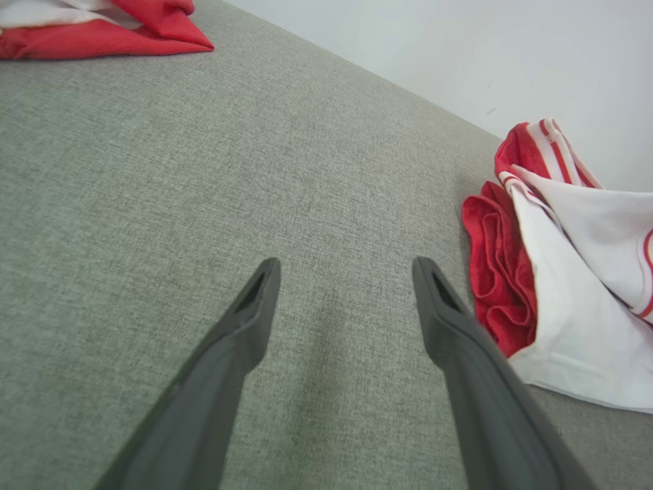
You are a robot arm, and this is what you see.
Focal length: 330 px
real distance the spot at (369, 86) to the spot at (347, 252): 212 mm
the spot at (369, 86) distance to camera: 309 mm
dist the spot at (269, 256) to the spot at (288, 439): 72 mm
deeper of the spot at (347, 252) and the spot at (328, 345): the spot at (347, 252)
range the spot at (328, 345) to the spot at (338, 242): 53 mm
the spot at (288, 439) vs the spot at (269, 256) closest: the spot at (288, 439)
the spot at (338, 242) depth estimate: 163 mm
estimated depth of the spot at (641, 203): 168 mm
